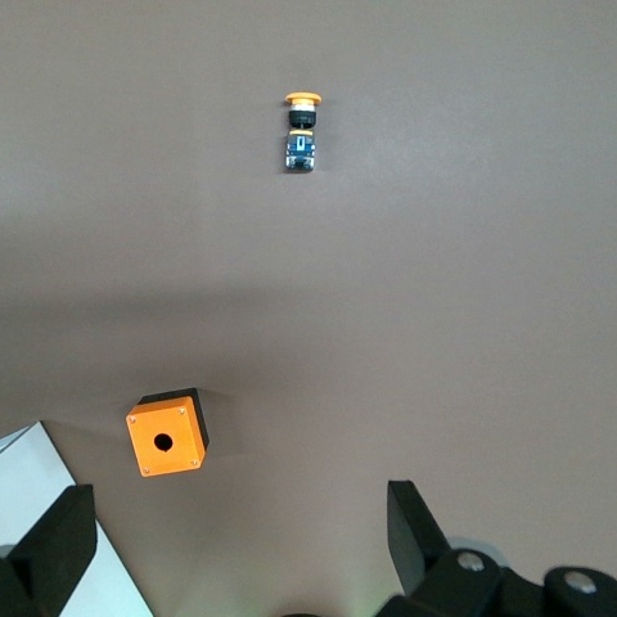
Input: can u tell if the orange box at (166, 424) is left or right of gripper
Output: left
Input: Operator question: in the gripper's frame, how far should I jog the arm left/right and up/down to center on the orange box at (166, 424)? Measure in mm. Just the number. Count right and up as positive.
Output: (-107, -115)
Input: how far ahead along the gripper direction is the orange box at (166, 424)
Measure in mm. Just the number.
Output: 388
